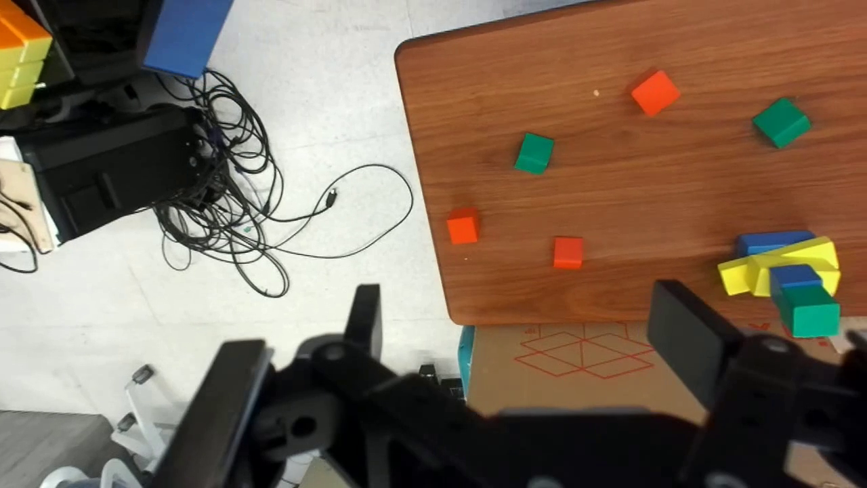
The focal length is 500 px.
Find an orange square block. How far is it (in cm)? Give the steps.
Location: (462, 227)
Opposite edges: (461, 208), (465, 243)
Span in the image = sqrt((465 - 461)^2 + (243 - 208)^2) = 35 px
True span ≈ 3.9 cm
Distance = focal length * true span / span in the image = 500 * 3.9 / 35 = 55.7 cm
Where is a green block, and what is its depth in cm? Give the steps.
Location: (534, 154)
Opposite edges: (528, 172), (540, 136)
Span in the image = sqrt((540 - 528)^2 + (172 - 136)^2) = 38 px
True span ≈ 3.8 cm
Distance = focal length * true span / span in the image = 500 * 3.8 / 38 = 50.0 cm
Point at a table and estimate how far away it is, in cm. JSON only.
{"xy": [650, 186], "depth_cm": 50.0}
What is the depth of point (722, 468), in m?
0.072
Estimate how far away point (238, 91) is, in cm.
140.3
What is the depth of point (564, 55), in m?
0.464
